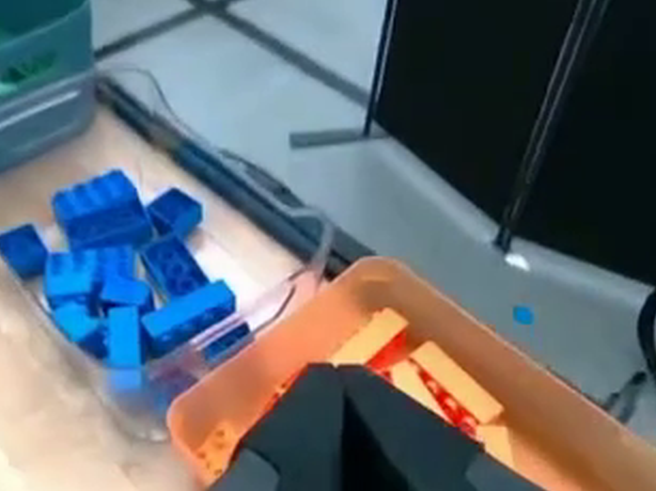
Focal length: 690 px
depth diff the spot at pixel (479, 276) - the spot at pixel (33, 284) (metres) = 1.17
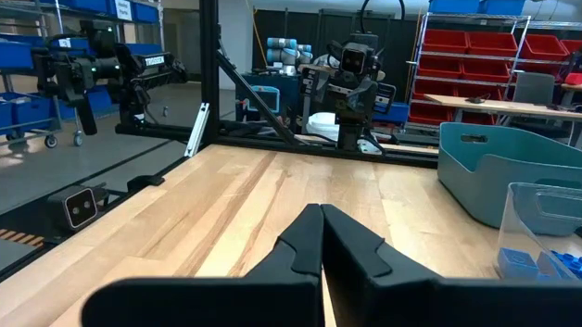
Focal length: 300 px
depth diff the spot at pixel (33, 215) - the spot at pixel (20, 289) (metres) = 1.54
